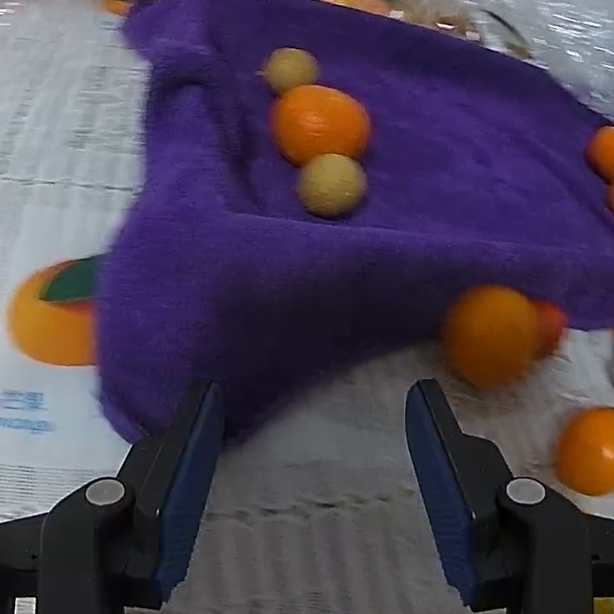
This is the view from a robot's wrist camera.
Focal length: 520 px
**Looking at the picture, what's the actual width of the small tan longan near x=329, y=186?
a. 0.052 m
b. 0.026 m
c. 0.013 m
d. 0.103 m**
b

**Depth to the large orange near x=489, y=335, please.
a. 0.074 m
b. 0.743 m
c. 0.344 m
d. 0.160 m**
d

**Does the small tan longan near x=329, y=186 or the purple cloth sit farther from the camera?
a. the small tan longan
b. the purple cloth**
a

